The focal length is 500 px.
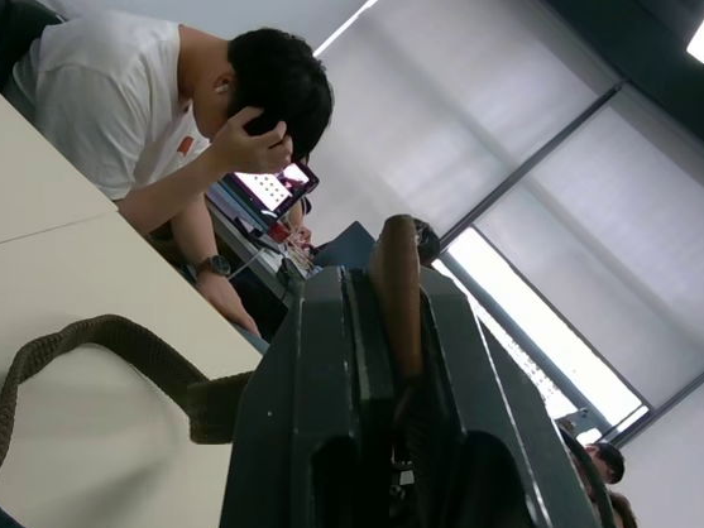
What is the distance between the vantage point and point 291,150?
2.869 feet

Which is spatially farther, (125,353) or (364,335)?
(125,353)

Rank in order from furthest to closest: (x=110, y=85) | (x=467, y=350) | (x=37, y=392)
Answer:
(x=110, y=85)
(x=37, y=392)
(x=467, y=350)

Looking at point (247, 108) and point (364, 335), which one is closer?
point (364, 335)

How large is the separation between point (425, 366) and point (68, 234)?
46.5cm

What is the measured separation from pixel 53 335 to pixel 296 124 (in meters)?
0.638

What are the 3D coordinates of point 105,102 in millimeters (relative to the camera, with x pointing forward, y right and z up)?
(794, -397, 260)

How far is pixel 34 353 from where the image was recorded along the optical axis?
27.5 cm

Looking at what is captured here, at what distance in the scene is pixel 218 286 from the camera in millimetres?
864

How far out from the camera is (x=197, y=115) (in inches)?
34.97

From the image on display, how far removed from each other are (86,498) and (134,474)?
4.0 centimetres

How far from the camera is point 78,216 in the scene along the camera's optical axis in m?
0.489

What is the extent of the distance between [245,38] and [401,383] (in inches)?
35.85

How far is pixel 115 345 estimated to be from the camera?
0.349 metres

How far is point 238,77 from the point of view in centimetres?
85.1

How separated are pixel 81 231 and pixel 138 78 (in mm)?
451

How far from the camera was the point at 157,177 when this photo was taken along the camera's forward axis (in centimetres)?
91.2

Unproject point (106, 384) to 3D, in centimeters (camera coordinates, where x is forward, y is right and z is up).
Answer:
(32.0, -15.9, -7.8)

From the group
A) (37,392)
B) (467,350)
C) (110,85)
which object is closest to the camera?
(467,350)

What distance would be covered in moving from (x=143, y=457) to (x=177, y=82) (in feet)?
2.428

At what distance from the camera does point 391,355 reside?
2.56 inches

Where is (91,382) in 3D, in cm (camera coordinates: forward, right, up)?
(31.0, -16.4, -7.4)
